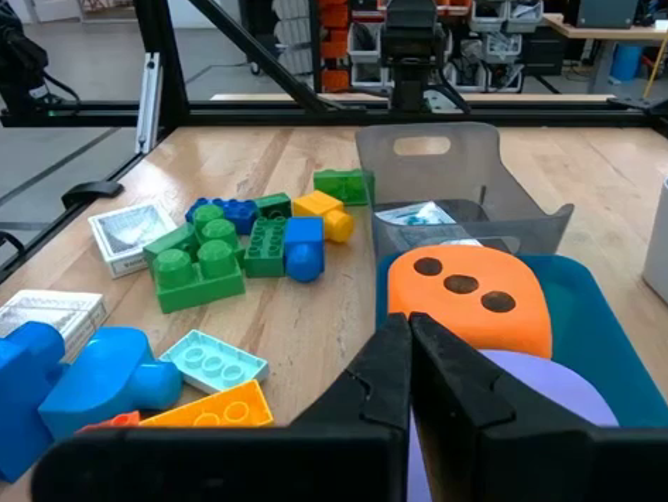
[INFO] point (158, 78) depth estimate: 65.8 centimetres.
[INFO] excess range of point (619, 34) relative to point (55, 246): 142.7 centimetres.
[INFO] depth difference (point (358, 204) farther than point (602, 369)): 26.6 centimetres.
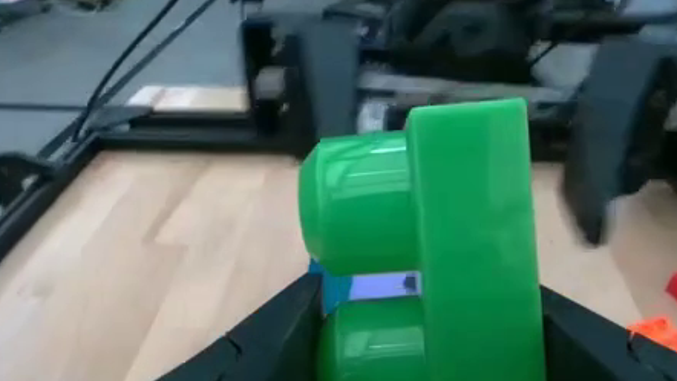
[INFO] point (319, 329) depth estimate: 9.2 centimetres.
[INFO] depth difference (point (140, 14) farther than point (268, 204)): 356.6 centimetres.
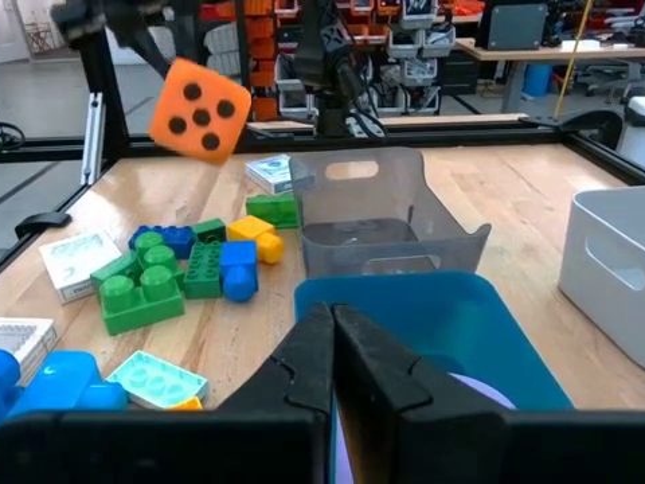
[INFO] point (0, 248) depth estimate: 199.3 centimetres.
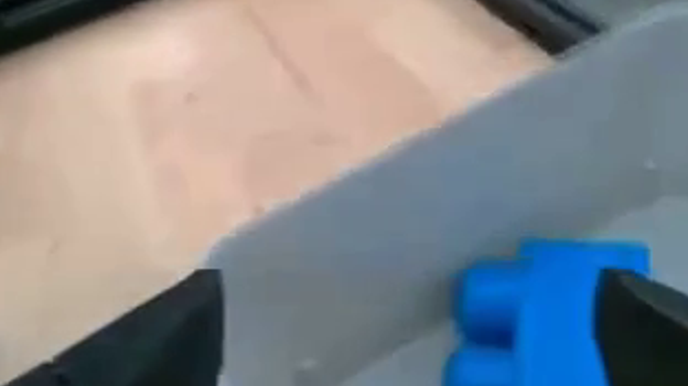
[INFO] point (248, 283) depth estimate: 20.1 centimetres.
